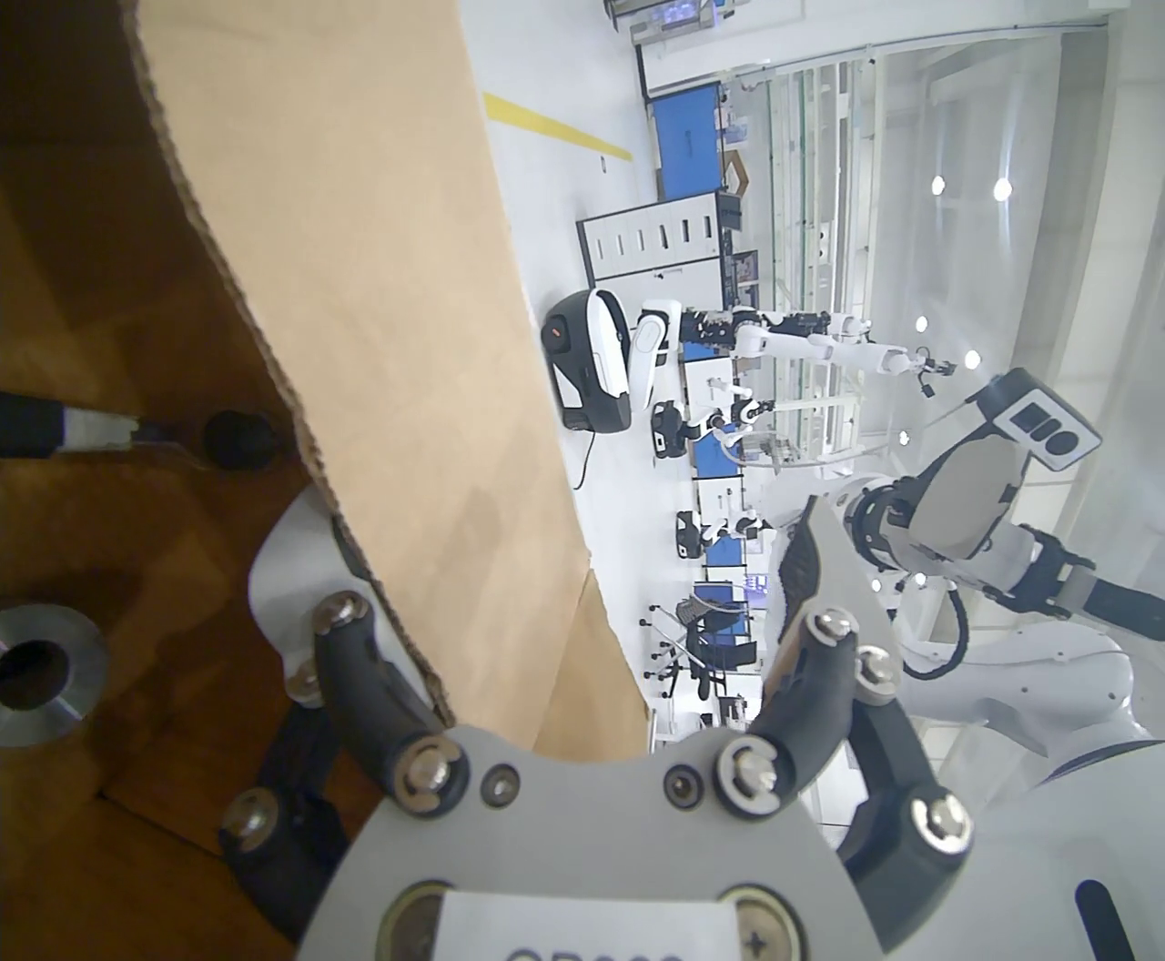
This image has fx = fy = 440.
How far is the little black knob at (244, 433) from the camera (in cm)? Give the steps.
Actual size ≈ 2.5 cm
Endpoints: (239, 470), (247, 413)
Size in pixels = √((247 − 239)² + (470 − 413)²) = 58 px
Depth = focal length × actual size ÷ size in pixels = 440 × 2.5 ÷ 58 = 19.0 cm
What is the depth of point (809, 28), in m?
4.076
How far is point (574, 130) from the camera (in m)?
2.770
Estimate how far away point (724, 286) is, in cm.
275.0
